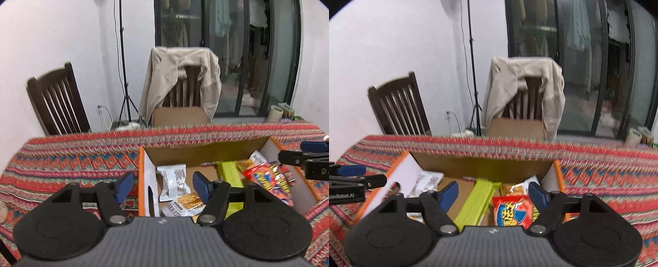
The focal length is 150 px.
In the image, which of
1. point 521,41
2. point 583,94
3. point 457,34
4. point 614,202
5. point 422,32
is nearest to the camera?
point 614,202

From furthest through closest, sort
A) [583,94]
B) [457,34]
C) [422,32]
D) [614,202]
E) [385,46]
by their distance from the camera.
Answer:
[583,94] > [457,34] > [422,32] > [385,46] > [614,202]

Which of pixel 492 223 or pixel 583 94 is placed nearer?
pixel 492 223

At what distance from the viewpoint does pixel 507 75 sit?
95.3 cm

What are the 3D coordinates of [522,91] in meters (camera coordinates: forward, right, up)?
(1.012, 0.199, 0.400)

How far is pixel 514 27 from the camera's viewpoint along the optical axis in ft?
4.49

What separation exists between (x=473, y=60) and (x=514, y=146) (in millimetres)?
1214

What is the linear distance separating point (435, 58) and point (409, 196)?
4.298 ft

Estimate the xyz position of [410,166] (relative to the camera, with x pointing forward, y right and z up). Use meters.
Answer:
(0.322, -0.197, -0.044)

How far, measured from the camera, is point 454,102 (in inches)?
64.94

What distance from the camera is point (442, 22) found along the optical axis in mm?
1092

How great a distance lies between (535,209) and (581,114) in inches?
84.40

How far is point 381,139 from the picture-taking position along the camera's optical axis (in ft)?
1.77

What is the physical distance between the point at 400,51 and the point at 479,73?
0.97 meters

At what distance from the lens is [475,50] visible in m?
1.40

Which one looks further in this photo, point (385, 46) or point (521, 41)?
point (521, 41)

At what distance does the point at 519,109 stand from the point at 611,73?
2909 millimetres

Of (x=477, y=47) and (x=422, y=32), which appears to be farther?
(x=477, y=47)

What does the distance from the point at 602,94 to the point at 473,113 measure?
163.6 cm

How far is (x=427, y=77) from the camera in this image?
1103 mm

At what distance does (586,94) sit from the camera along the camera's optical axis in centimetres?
191.6

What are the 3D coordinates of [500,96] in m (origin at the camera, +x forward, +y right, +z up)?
(1.016, 0.046, 0.355)

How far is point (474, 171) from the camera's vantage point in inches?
12.64
